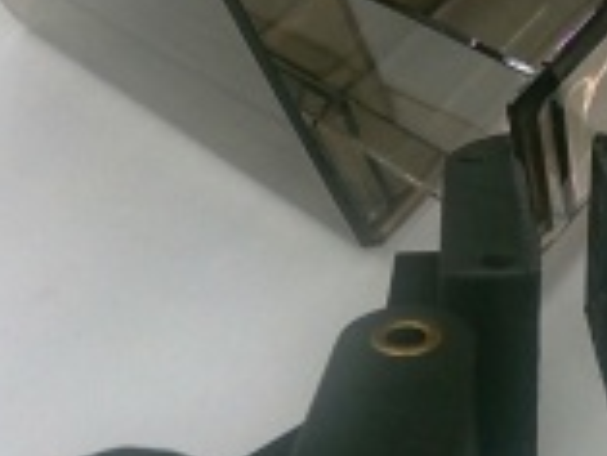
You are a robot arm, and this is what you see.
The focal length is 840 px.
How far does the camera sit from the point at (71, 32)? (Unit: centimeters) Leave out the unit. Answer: 20
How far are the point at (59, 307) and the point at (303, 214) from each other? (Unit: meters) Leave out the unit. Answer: 0.05
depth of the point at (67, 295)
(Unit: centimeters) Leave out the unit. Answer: 18
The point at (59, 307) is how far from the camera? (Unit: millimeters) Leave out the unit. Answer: 181
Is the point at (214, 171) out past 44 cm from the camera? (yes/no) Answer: No
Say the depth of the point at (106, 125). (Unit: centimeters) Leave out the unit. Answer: 21
